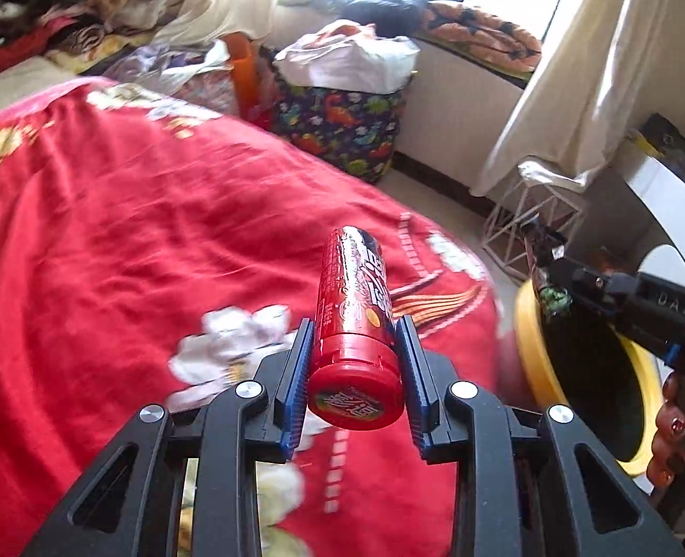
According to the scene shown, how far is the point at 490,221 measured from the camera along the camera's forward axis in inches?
51.27

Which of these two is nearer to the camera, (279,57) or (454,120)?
(279,57)

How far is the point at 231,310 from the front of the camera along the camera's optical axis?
0.212 metres

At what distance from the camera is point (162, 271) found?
211mm

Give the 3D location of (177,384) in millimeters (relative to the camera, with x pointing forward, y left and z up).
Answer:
(165, 96, -63)

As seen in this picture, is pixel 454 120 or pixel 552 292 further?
pixel 454 120

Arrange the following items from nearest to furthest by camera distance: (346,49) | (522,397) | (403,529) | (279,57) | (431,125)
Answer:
(403,529), (522,397), (346,49), (279,57), (431,125)

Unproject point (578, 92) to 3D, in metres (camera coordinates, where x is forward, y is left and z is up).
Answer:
(0.812, -0.872, 0.665)

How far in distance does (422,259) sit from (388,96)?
2.969 feet

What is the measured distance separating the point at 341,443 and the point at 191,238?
192 mm

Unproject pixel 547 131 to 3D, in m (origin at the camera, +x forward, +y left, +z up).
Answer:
(0.976, -0.791, 0.553)

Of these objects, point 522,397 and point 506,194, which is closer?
point 522,397

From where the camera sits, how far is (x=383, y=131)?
1.090 m

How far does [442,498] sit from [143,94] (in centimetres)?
64.9

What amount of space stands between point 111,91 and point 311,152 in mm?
827

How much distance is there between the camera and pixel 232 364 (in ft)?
0.615

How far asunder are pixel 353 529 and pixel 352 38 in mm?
1158

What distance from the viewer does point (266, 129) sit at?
1355mm

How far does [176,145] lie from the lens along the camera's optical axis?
0.305 metres

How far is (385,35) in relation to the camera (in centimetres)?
104.0

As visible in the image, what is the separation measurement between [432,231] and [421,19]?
1.264 metres

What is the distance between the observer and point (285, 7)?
3.843 ft

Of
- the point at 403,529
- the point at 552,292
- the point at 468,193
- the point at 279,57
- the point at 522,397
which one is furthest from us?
the point at 468,193
